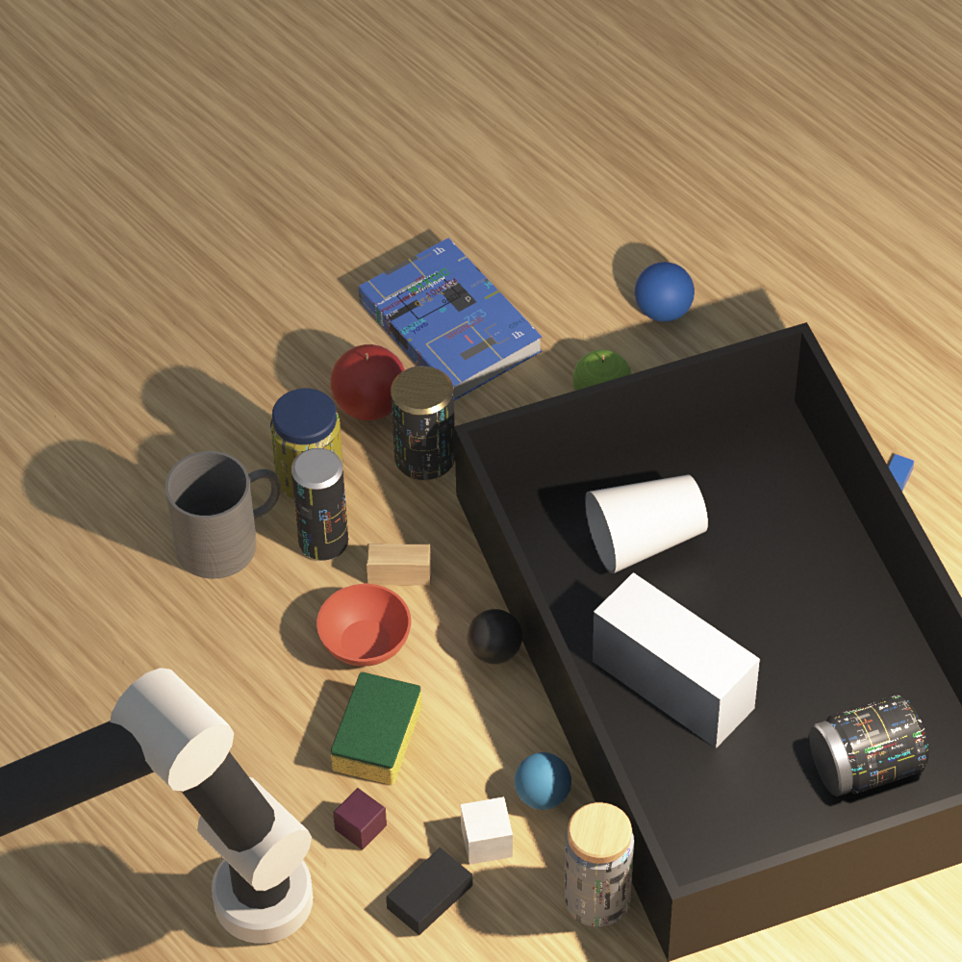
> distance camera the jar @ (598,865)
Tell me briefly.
Maybe 9.7 ft.
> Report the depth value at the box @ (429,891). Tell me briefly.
About 10.0 ft from the camera.
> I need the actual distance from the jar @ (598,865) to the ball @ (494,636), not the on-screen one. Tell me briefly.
Approximately 1.1 ft.
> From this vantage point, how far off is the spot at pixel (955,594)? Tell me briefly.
Its depth is about 10.3 ft.
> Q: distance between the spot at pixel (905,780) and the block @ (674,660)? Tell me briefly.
Approximately 0.9 ft.
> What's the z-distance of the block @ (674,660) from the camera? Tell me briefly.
10.2 ft or so.
